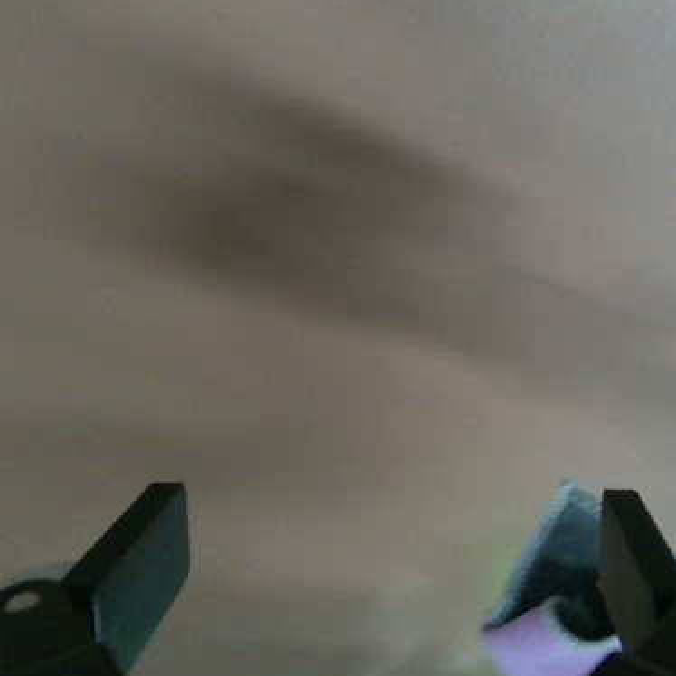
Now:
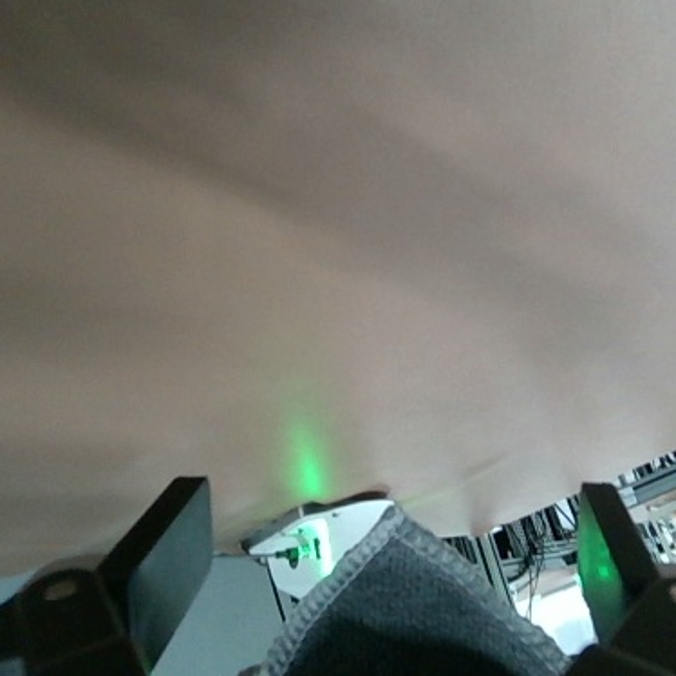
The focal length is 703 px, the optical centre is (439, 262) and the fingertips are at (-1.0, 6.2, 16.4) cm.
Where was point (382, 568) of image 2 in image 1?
[565, 522]
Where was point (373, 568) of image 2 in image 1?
[560, 523]
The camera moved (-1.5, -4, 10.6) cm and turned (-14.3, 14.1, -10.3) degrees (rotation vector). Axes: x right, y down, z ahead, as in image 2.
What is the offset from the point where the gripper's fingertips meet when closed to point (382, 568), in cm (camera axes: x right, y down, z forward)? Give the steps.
In image 1: (565, 522)
Lens distortion: small
Without the rotation = (565, 522) rotated by (14.3, -14.1, 10.3) degrees = (358, 337)
Shift in y = 337 - 568 = -231 px
Pixels from centre = 337 - 262 = 75 px
Depth = (focal length × move down - pixels from centre × move ahead) / shift = (703 × (-4) - 75 × 10.6) / (-231) = (-2812 - 795) / (-231) = -3607 / (-231) = 15.6 cm
Right of the camera = (x - centre x) × depth / focal length = (382 - 439) × 15.6 / 703 = -1.3 cm
Down from the camera = (y - centre y) × depth / focal length = (568 - 262) × 15.6 / 703 = 6.8 cm
Offset = (right, down, depth) - fingertips = (-1.3, 6.8, 15.6) - (-1.0, 6.2, 16.4) = (-0.3, 0.6, -0.8) cm
Between the fingers? yes
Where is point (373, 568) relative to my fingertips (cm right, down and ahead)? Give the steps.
In image 1: (560, 523)
Lens distortion: small
Without the rotation = (560, 523) rotated by (14.3, -14.1, 10.3) degrees = (354, 337)
Shift in y = 337 - 568 = -231 px
Pixels from centre = 337 - 262 = 75 px
Depth = (focal length × move down - pixels from centre × move ahead) / shift = (703 × (-4) - 75 × 10.6) / (-231) = (-2812 - 795) / (-231) = -3607 / (-231) = 15.6 cm
Right of the camera = (x - centre x) × depth / focal length = (373 - 439) × 15.6 / 703 = -1.5 cm
Down from the camera = (y - centre y) × depth / focal length = (568 - 262) × 15.6 / 703 = 6.8 cm
Offset = (right, down, depth) - fingertips = (-1.5, 6.8, 15.6) - (-1.0, 6.2, 16.4) = (-0.5, 0.6, -0.8) cm
Between the fingers? yes
